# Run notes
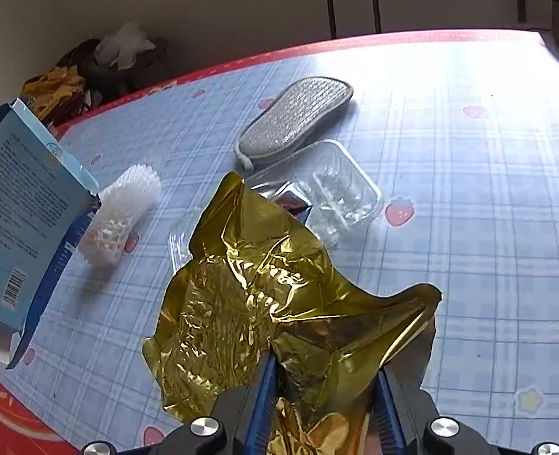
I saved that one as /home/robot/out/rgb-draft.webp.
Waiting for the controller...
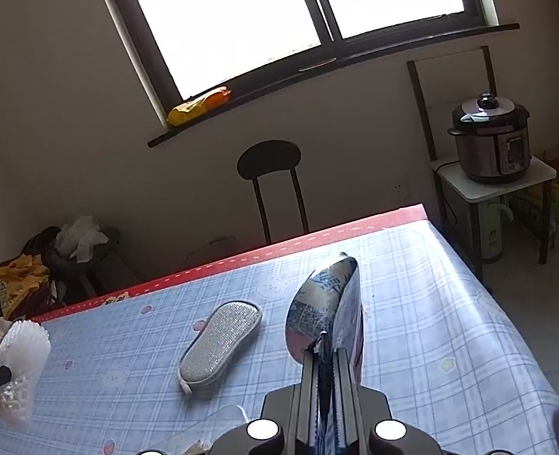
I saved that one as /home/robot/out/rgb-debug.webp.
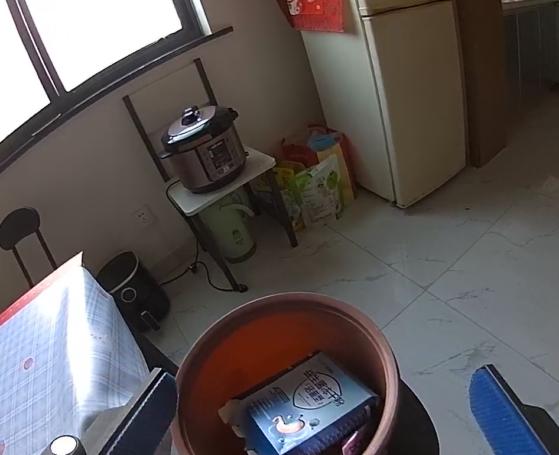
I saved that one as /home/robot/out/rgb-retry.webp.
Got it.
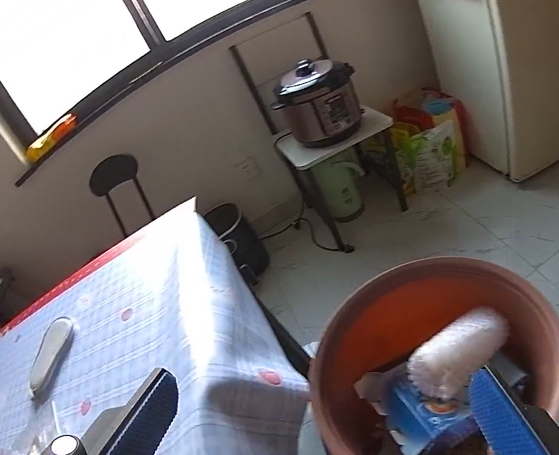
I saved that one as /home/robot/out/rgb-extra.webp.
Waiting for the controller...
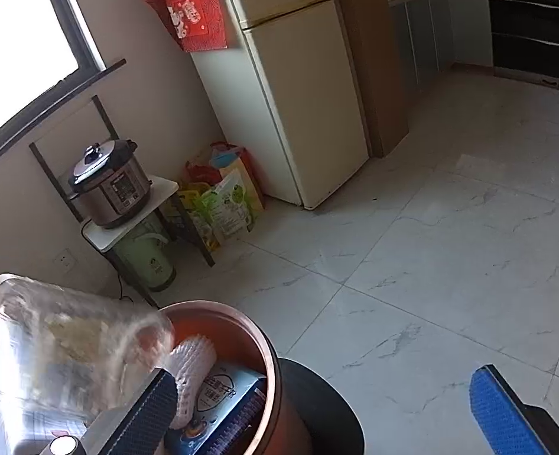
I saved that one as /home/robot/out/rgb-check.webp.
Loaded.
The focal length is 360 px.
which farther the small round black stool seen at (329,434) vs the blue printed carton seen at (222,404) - The small round black stool
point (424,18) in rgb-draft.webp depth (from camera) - 112.6cm
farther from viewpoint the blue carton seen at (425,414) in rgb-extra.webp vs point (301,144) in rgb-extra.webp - Point (301,144) in rgb-extra.webp
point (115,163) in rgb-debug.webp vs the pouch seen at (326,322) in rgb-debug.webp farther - Point (115,163) in rgb-debug.webp
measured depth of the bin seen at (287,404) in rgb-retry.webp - 40.2cm
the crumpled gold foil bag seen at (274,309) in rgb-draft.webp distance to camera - 12.3cm
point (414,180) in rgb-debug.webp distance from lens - 147.6cm
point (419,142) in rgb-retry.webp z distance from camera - 139.8cm
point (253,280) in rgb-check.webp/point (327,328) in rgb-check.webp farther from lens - Point (253,280) in rgb-check.webp
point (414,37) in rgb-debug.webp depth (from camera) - 129.5cm
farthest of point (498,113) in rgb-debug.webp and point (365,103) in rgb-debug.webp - Point (365,103) in rgb-debug.webp
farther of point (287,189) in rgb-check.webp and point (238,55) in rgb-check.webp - Point (287,189) in rgb-check.webp
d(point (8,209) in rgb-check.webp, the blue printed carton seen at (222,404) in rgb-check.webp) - 137.3cm
